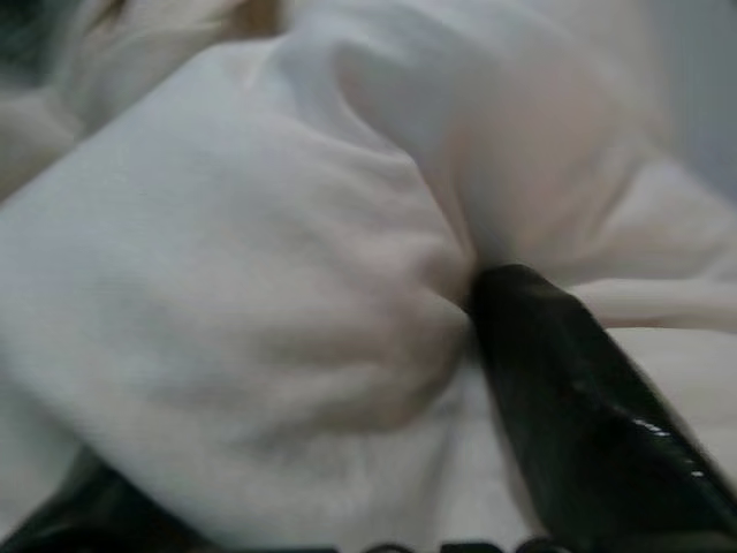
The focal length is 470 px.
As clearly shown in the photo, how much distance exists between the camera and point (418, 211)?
78 millimetres

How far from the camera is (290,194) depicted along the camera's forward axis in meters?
0.067

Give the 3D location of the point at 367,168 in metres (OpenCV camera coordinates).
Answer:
(0.000, -0.017, 0.074)

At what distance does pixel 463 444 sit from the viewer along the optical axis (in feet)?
0.264

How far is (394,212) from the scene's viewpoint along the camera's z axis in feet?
0.244

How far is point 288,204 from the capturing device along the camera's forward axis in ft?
0.217

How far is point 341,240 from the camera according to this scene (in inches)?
2.68

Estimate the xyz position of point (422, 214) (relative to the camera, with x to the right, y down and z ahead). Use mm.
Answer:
(9, -10, 78)

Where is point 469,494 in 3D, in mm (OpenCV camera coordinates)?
(17, 36, 76)

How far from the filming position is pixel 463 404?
0.085 m

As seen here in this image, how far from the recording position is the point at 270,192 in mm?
66

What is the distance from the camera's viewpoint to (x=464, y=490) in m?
0.077

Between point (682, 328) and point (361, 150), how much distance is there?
0.075m
